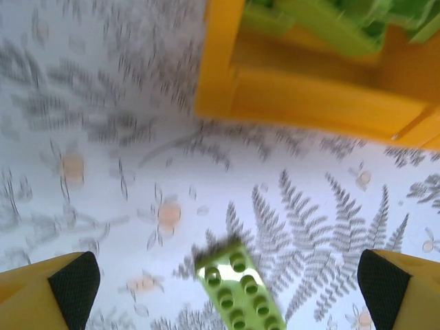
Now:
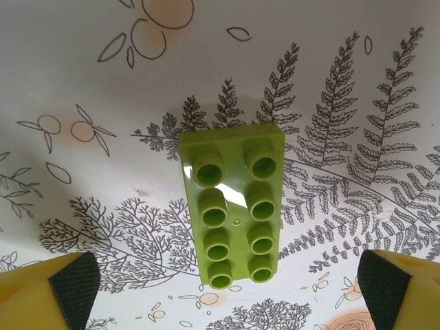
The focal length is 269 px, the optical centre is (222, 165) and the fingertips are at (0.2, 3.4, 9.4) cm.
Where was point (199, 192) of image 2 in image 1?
[215, 293]
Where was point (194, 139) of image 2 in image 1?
[202, 264]
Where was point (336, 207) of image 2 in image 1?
[303, 269]
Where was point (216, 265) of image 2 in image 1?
out of view
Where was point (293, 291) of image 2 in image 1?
out of view
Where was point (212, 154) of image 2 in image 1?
[213, 269]
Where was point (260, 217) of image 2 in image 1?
[252, 295]
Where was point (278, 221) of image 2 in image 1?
[266, 293]
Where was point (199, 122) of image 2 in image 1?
[202, 256]
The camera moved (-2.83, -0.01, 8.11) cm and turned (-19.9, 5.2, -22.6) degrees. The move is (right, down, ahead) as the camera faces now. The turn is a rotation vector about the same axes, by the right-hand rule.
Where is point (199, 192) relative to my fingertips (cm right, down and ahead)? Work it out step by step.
In image 1: (215, 293)
Lens distortion: small
Without the rotation = (215, 293) rotated by (19.9, -5.2, 22.6) degrees = (165, 178)
Disparity in x = 165 - 199 = -34 px
Pixels from centre = 165 - 222 = -57 px
Depth = (focal length · move right - pixels from centre · move ahead) / disparity = (269 · (-2.83) - (-57) · 8.11) / (-34) = (-761.27 - (-462.27)) / (-34) = -299 / (-34) = 8.8 cm
Right of the camera = (x - centre x) · depth / focal length = (199 - 222) · 8.8 / 269 = -0.8 cm
Down from the camera = (y - centre y) · depth / focal length = (192 - 165) · 8.8 / 269 = 0.9 cm
Offset = (right, down, depth) - fingertips = (-0.8, 0.9, 8.8) - (0.2, 3.4, 9.4) = (-1.0, -2.5, -0.6) cm
Would the fingertips close on that exact spot? no
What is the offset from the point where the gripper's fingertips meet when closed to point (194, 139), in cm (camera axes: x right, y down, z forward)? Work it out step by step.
In image 1: (202, 264)
Lens distortion: small
Without the rotation = (202, 264) rotated by (19.9, -5.2, 22.6) degrees = (162, 150)
Disparity in x = 162 - 194 = -32 px
Pixels from centre = 162 - 222 = -60 px
Depth = (focal length · move right - pixels from centre · move ahead) / disparity = (269 · (-2.83) - (-60) · 8.11) / (-32) = (-761.27 - (-486.6)) / (-32) = -274.67 / (-32) = 8.6 cm
Right of the camera = (x - centre x) · depth / focal length = (194 - 222) · 8.6 / 269 = -0.9 cm
Down from the camera = (y - centre y) · depth / focal length = (139 - 165) · 8.6 / 269 = -0.8 cm
Offset = (right, down, depth) - fingertips = (-0.9, -0.8, 8.6) - (0.2, 3.4, 9.4) = (-1.1, -4.2, -0.8) cm
Would the fingertips close on that exact spot? no
